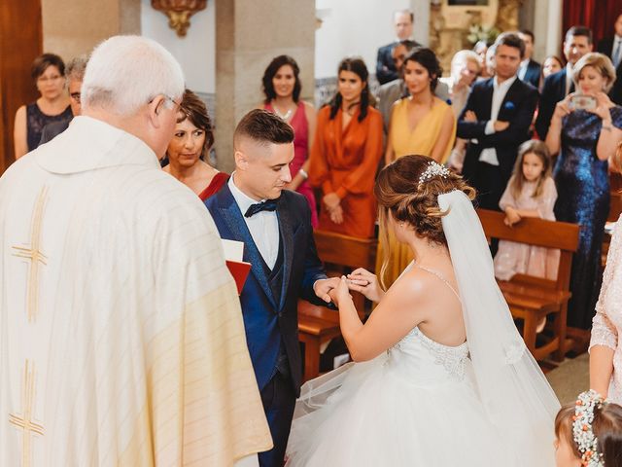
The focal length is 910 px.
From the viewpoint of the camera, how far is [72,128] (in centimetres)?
220

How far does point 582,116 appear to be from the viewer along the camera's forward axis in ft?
19.4

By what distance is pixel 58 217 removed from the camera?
7.20ft

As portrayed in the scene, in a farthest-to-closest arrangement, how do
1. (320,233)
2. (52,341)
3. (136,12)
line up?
(136,12), (320,233), (52,341)

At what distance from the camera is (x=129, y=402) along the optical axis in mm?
2150

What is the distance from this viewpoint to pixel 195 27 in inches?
266

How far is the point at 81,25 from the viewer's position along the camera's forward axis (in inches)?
268

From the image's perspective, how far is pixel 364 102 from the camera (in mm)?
6035

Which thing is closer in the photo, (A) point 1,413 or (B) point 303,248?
(A) point 1,413

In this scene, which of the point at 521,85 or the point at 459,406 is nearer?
the point at 459,406

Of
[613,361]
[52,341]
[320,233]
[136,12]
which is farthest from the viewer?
[136,12]

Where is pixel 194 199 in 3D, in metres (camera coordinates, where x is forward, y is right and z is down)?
(2.18, -0.28, -0.08)

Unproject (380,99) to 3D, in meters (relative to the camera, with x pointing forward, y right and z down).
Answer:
(7.09, 0.54, -1.04)

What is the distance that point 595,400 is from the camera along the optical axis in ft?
8.36

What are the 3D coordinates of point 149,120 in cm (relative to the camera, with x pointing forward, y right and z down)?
(219, -39, -27)

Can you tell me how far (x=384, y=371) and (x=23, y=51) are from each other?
440 centimetres

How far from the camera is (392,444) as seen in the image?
10.0ft

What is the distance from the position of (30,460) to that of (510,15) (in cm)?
1207

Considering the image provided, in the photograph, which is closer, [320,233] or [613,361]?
[613,361]

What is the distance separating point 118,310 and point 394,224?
1156 mm

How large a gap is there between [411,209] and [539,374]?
820 mm

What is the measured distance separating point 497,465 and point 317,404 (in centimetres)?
84

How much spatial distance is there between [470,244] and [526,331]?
2601 millimetres
